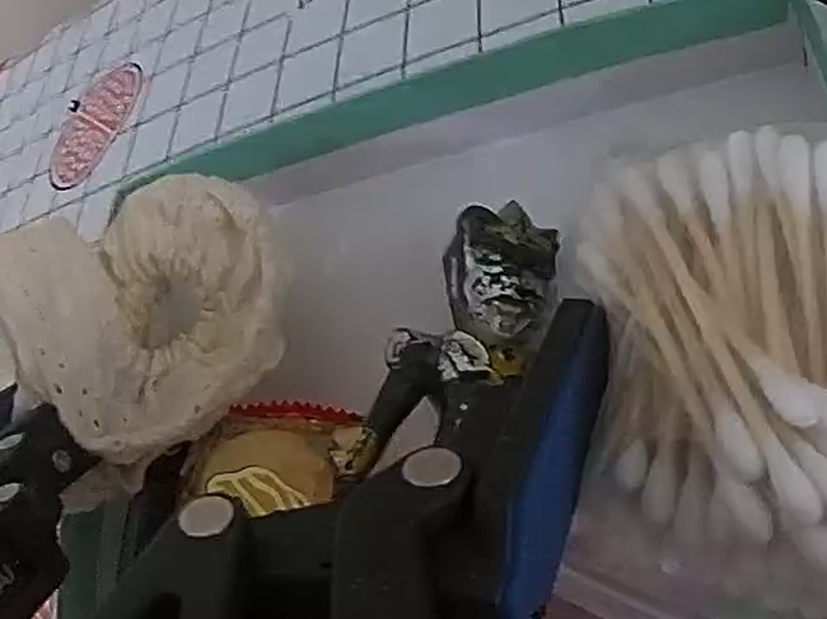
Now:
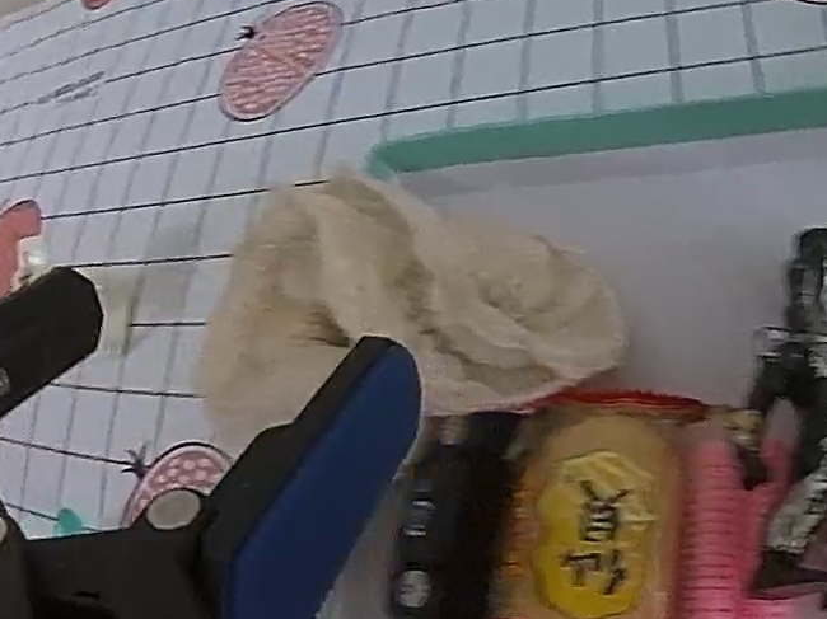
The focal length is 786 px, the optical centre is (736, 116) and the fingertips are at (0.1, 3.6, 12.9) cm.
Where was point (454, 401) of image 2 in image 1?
[116, 433]
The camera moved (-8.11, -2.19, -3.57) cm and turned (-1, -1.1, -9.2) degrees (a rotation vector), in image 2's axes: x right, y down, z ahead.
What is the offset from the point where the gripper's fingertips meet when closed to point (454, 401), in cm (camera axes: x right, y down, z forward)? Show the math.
Same point in image 1: (116, 433)
Lens distortion: too large to triangulate
Depth by eye ≈ 17.0 cm
Right of the camera ≈ -6.7 cm
Down from the camera ≈ 6.8 cm
From the fingertips = (right, down, depth) − fingertips = (-6.7, 6.8, 17.0) − (0.1, 3.6, 12.9) = (-6.8, 3.2, 4.1) cm
If I closed now, would that point be between the fingertips? no
